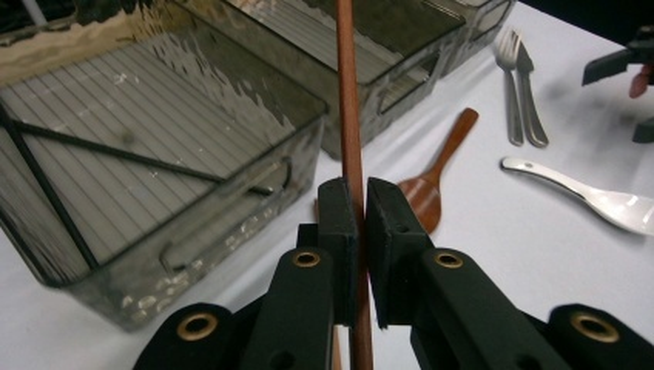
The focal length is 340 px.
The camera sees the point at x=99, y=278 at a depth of 128 mm.
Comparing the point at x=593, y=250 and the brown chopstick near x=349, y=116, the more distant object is the point at x=593, y=250.
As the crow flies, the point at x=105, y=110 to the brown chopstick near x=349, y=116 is 231 mm.
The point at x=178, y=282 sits 182 mm from the camera.
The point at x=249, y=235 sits 217 mm from the camera.
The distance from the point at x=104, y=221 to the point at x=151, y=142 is 71 mm.
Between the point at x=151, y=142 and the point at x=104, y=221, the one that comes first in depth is the point at x=104, y=221.
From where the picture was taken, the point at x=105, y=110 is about 270 mm away.
